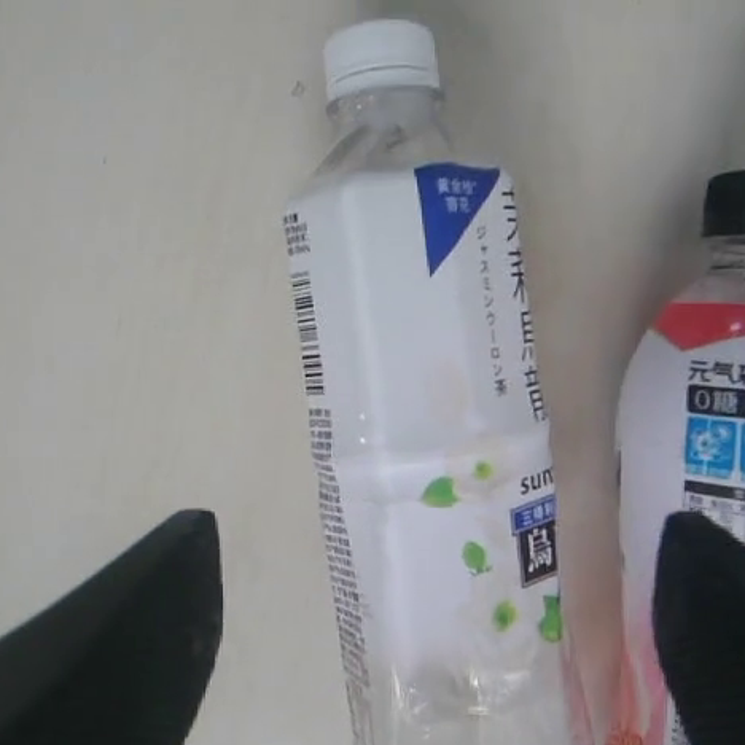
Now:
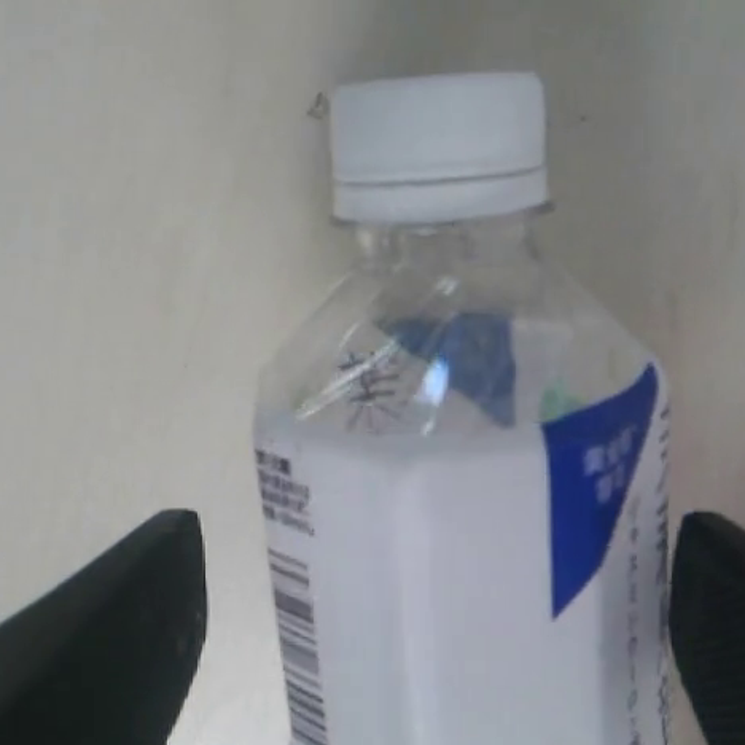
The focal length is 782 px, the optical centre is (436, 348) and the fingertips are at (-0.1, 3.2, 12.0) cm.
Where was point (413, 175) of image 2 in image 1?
[363, 67]
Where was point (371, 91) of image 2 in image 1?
[339, 35]
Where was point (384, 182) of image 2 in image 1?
[350, 73]
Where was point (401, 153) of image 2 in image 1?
[356, 56]
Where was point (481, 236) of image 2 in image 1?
[399, 101]
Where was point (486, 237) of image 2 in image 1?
[402, 102]
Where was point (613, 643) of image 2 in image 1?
[469, 301]
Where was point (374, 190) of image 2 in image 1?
[346, 78]
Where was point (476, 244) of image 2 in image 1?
[397, 105]
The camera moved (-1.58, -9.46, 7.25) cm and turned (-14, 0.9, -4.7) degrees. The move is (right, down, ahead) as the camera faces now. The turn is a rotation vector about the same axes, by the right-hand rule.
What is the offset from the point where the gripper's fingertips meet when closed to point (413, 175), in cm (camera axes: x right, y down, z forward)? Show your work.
In image 1: (363, 67)
Lens distortion: small
Without the rotation = (363, 67) rotated by (14, -0.9, 4.7) degrees = (375, -182)
Parallax in y = -182 - 175 = -357 px
Pixels from centre = -182 - 348 = -530 px
Depth = (focal length * move down - pixels from centre * move ahead) / parallax = (782 * (-9.46) - (-530) * 7.25) / (-357) = (-7397.72 - (-3842.5)) / (-357) = -3555.22 / (-357) = 10.0 cm
Right of the camera = (x - centre x) * depth / focal length = (413 - 436) * 10.0 / 782 = -0.3 cm
Down from the camera = (y - centre y) * depth / focal length = (175 - 348) * 10.0 / 782 = -2.2 cm
From the fingertips = (right, down, depth) - fingertips = (-0.3, -2.2, 10.0) - (-0.1, 3.2, 12.0) = (-0.2, -5.4, -2.0) cm
Would closing now pinch that exact spot? no
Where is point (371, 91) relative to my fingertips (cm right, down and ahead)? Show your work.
In image 1: (339, 35)
Lens distortion: small
Without the rotation = (339, 35) rotated by (14, -0.9, 4.7) degrees = (350, -226)
Parallax in y = -226 - 91 = -317 px
Pixels from centre = -226 - 348 = -574 px
Depth = (focal length * move down - pixels from centre * move ahead) / parallax = (782 * (-9.46) - (-574) * 7.25) / (-317) = (-7397.72 - (-4161.5)) / (-317) = -3236.22 / (-317) = 10.2 cm
Right of the camera = (x - centre x) * depth / focal length = (371 - 436) * 10.2 / 782 = -0.8 cm
Down from the camera = (y - centre y) * depth / focal length = (91 - 348) * 10.2 / 782 = -3.4 cm
From the fingertips = (right, down, depth) - fingertips = (-0.8, -3.4, 10.2) - (-0.1, 3.2, 12.0) = (-0.7, -6.6, -1.8) cm
Would closing now pinch that exact spot? no
